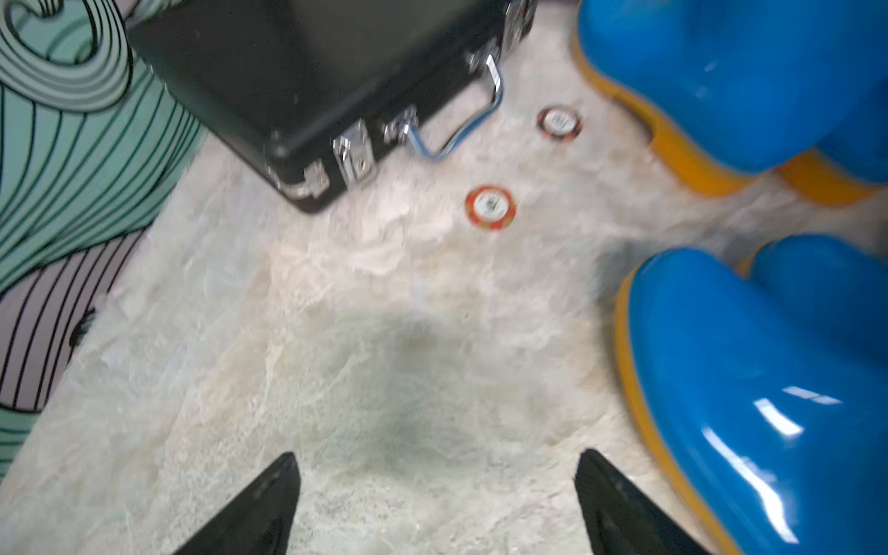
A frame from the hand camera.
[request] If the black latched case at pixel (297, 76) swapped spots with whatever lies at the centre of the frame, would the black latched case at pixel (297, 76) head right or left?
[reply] right
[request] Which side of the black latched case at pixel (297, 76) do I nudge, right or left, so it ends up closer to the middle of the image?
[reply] left
